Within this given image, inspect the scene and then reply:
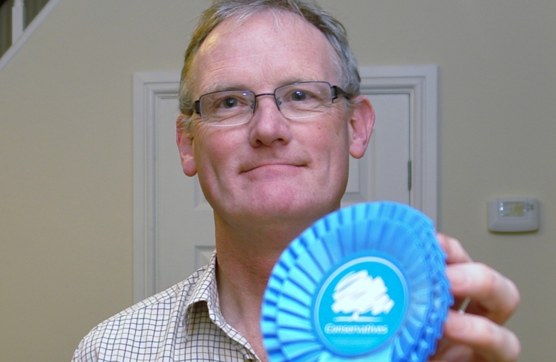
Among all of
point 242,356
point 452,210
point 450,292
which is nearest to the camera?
point 450,292

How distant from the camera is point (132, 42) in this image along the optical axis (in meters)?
2.38

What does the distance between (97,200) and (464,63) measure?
5.25 ft

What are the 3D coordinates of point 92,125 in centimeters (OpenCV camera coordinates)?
(-78, -24, 238)

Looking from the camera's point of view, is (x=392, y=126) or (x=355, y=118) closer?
(x=355, y=118)

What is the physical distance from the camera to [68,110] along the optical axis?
240 centimetres

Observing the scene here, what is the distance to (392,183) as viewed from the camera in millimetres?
2277

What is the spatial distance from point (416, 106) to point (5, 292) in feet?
6.23

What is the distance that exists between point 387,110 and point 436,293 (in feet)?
6.16

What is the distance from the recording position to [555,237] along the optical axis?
7.09ft

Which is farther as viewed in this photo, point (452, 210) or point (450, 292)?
point (452, 210)

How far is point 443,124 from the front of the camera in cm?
223

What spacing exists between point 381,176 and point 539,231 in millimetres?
643

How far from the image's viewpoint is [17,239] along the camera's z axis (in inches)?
95.5

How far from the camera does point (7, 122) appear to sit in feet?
8.04

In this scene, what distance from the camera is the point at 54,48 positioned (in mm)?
2436

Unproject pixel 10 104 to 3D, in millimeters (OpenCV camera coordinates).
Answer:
(-1158, -329, 2451)

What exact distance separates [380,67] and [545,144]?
71 cm

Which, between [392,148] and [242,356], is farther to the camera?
[392,148]

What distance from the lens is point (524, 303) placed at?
2.15m

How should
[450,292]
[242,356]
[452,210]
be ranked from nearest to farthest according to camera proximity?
[450,292], [242,356], [452,210]

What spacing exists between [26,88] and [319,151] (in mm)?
1986

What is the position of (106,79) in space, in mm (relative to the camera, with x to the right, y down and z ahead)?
(-724, -428, 2388)
